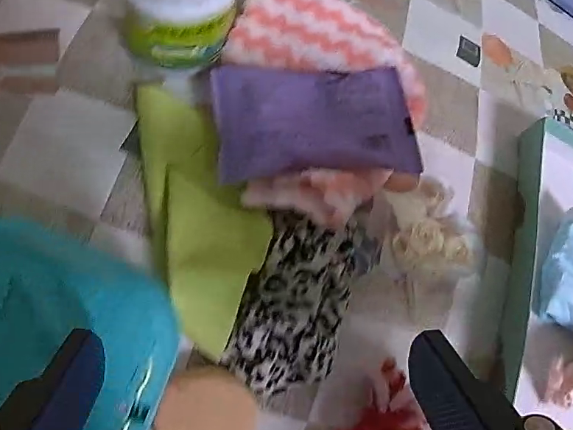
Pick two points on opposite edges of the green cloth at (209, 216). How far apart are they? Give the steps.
Physical span ≈ 5.7 cm
Endpoints: (149, 226), (263, 208)
Apparent span = √((263 − 149)² + (226 − 208)²) = 115 px
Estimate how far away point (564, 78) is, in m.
0.315
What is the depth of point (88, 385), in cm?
9.9
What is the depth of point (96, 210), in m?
0.218
